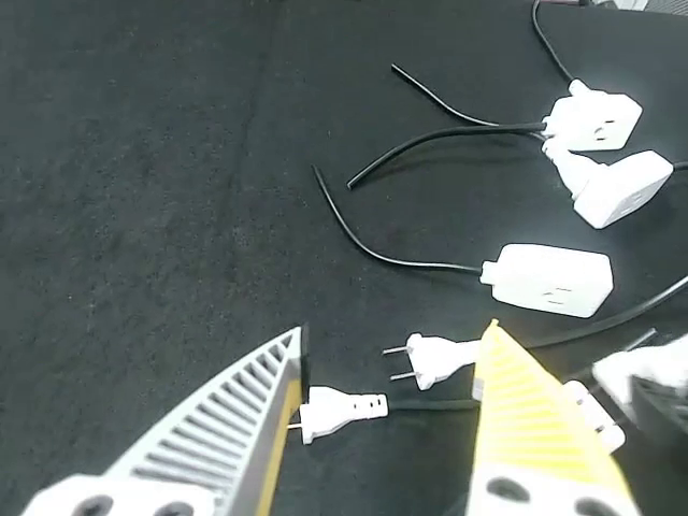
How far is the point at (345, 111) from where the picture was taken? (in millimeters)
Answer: Its depth is about 315 millimeters.
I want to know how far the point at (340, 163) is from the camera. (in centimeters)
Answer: About 29.1 centimeters.
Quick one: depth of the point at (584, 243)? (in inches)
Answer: 10.5 inches or so.
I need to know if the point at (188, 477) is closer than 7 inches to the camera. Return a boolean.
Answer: true
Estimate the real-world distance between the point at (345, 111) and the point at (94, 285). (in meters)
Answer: They're about 0.181 meters apart.
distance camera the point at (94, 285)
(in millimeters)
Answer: 243 millimeters, roughly.
